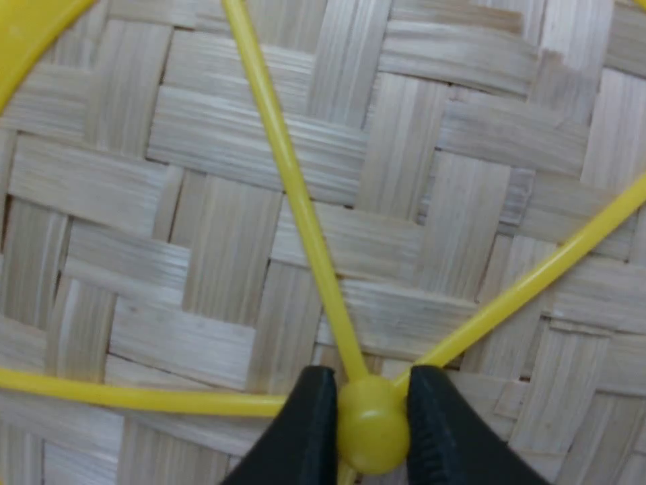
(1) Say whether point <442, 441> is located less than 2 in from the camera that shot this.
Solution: No
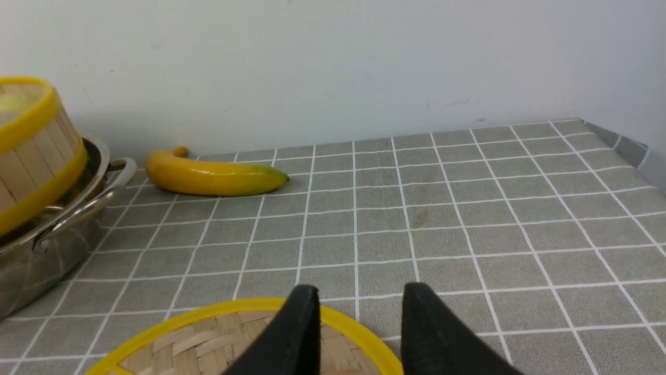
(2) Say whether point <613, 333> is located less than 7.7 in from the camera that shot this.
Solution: No
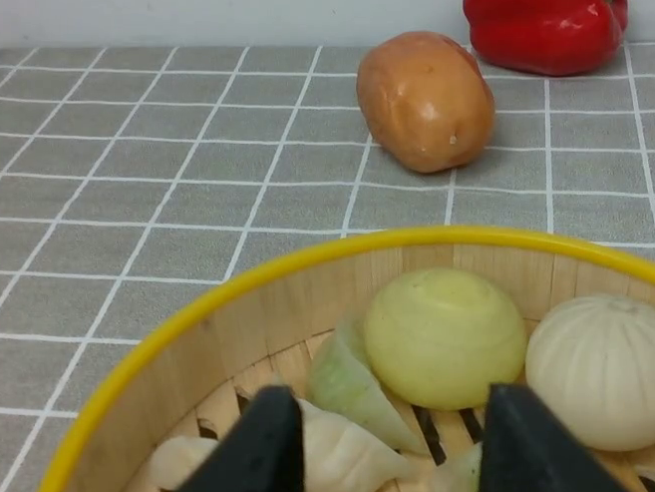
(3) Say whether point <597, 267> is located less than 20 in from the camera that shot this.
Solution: Yes
